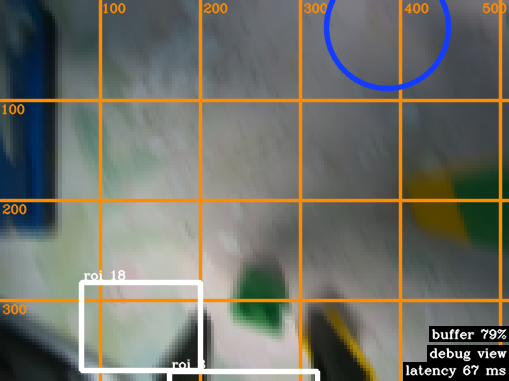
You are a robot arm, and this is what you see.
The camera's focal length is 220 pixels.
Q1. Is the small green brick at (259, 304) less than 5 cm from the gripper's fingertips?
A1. Yes.

